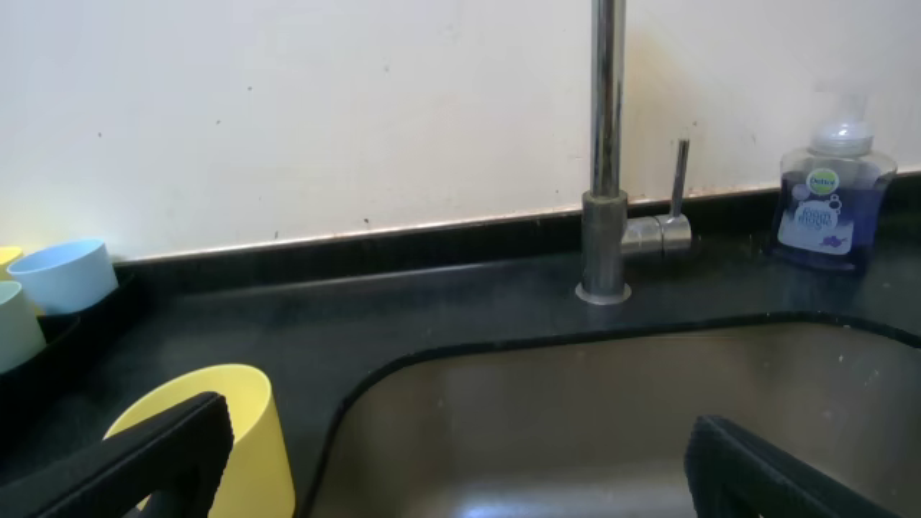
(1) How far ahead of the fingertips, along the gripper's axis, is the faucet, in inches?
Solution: 10.7 inches
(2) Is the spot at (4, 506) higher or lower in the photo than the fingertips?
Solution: lower
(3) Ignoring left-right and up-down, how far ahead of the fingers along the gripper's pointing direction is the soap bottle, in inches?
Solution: 12.2 inches
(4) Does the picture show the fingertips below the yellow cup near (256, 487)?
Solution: no
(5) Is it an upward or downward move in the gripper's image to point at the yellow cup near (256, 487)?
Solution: down
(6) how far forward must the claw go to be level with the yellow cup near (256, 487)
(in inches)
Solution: 2.9 inches
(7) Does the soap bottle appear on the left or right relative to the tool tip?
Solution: right
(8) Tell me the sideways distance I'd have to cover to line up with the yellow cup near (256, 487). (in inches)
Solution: 3.8 inches to the left
